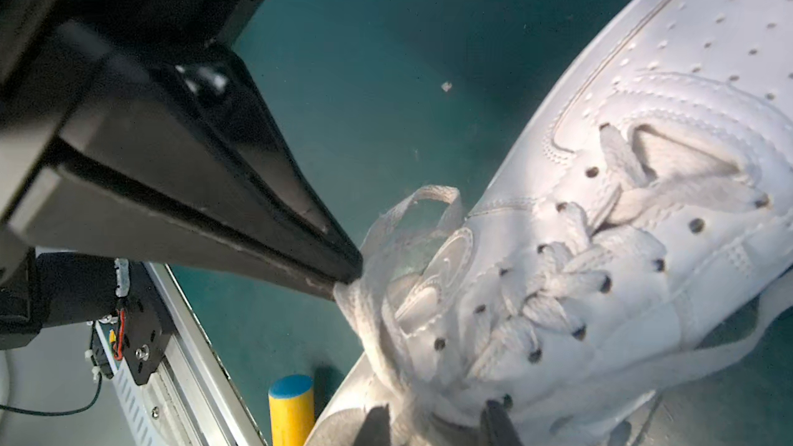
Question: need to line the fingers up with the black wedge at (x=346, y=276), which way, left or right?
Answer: Left.

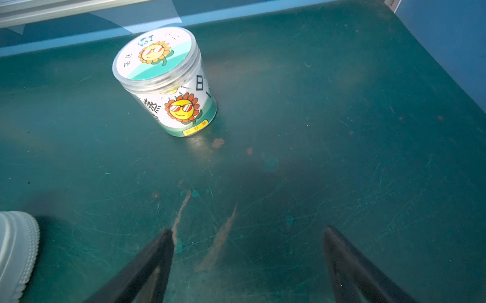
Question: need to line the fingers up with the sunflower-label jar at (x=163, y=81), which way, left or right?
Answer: Left.

